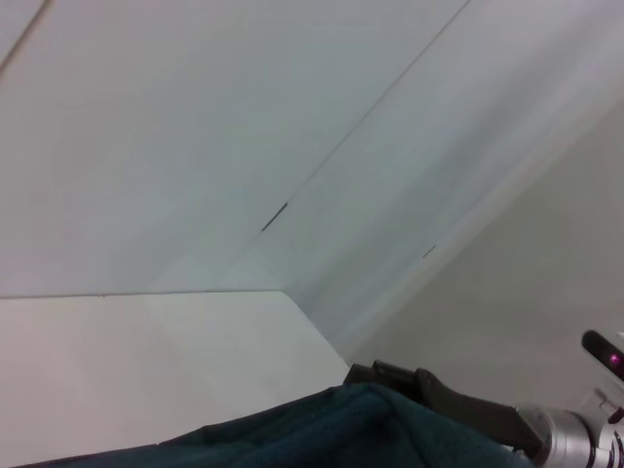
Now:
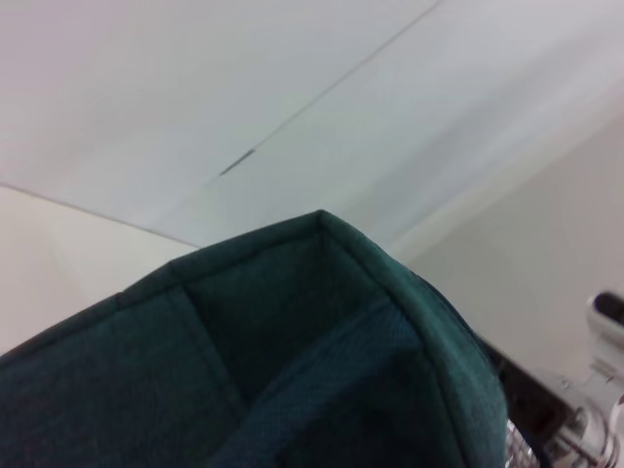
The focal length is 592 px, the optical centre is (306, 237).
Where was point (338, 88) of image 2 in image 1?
[353, 134]
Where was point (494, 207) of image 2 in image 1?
[551, 171]
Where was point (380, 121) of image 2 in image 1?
[403, 144]
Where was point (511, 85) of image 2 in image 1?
[533, 72]
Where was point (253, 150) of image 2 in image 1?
[286, 205]
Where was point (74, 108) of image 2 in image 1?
[120, 226]
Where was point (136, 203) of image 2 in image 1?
[190, 274]
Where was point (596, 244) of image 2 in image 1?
out of view
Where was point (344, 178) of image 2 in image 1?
[381, 198]
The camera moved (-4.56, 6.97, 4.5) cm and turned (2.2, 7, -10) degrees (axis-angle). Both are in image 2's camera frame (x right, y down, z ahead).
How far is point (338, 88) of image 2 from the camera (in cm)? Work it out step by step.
Match in image 1: (353, 134)
Lens distortion: small
With the camera's turn undone = (353, 134) rotated by (-2.2, -7, 10) degrees = (296, 161)
Shift in y = 161 − 88 = 73 px
Pixels from centre = 161 − 237 = -76 px
Depth = (focal length × move down − pixels from centre × move ahead) ÷ shift = (592 × 6.97 − (-76) × 4.5) ÷ 73 = (4126.24 − (-342)) ÷ 73 = 4468.24 ÷ 73 = 61.2 cm
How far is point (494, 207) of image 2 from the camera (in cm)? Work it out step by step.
Match in image 1: (551, 171)
Lens distortion: small
With the camera's turn undone = (551, 171) rotated by (-2.2, -7, 10) degrees = (475, 232)
Shift in y = 232 − 207 = 25 px
Pixels from centre = 232 − 237 = -5 px
Depth = (focal length × move down − pixels from centre × move ahead) ÷ shift = (592 × 6.97 − (-5) × 4.5) ÷ 25 = (4126.24 − (-22.5)) ÷ 25 = 4148.74 ÷ 25 = 165.9 cm
